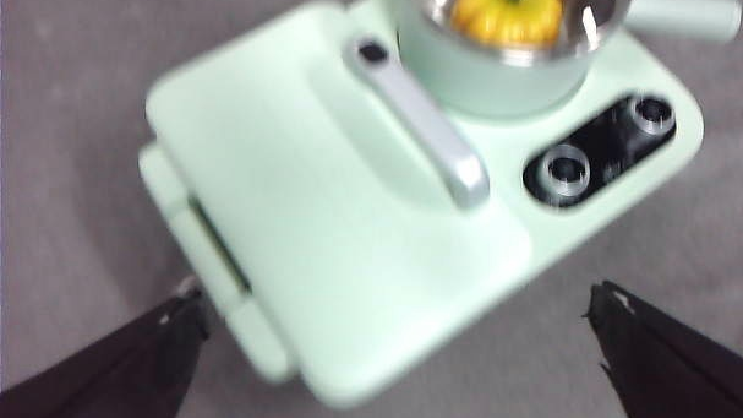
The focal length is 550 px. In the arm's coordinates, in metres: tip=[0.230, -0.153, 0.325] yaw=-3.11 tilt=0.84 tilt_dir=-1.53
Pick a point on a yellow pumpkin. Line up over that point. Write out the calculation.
Yellow pumpkin: pixel (507, 7)
Where the gripper would land: (406, 410)
Gap right in the image ≈ 0.073 m
Gap up in the image ≈ 0.252 m
Image right, in the arm's axes = (cos(yaw), sin(yaw)) = (cos(-3.11), sin(-3.11)) = (-1.000, -0.032)
Image up, in the arm's axes = (-sin(yaw), cos(yaw)) = (0.032, -1.000)
Move = gap right × image right + gap up × image up = 0.073 × (-1.000, -0.032) + 0.252 × (0.032, -1.000) = (-0.065, -0.254) m
Target = tip + move = (0.230, -0.153) + (-0.065, -0.254) = (0.165, -0.407) m
Distance to move = √((-0.065)² + (-0.254)²) = 0.262 m
Lined up before the move (within 0.02 m)? 0.262 ≥ 0.02, so no
